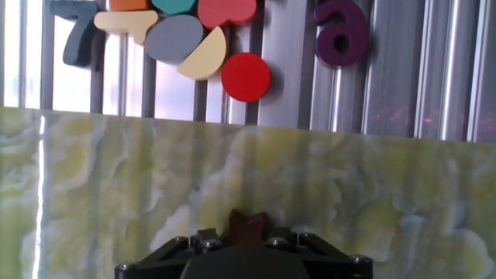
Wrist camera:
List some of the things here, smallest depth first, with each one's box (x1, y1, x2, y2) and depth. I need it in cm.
1. red circle block: [222, 53, 270, 102], 25.0 cm
2. purple number six: [315, 0, 369, 67], 25.3 cm
3. gray oval block: [145, 15, 204, 63], 25.4 cm
4. beige number block: [94, 10, 159, 46], 25.4 cm
5. dark teal number seven: [50, 1, 98, 67], 25.6 cm

